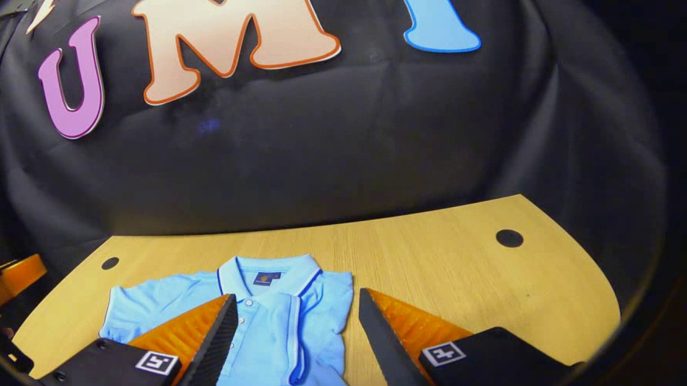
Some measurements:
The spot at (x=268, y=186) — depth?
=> about 17.6in
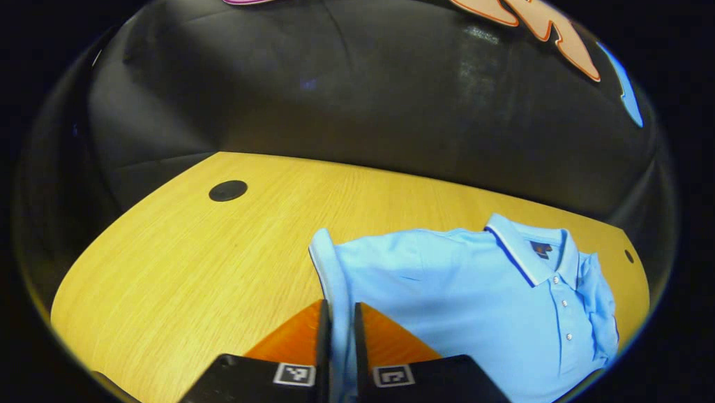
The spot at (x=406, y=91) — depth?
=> about 9.5in
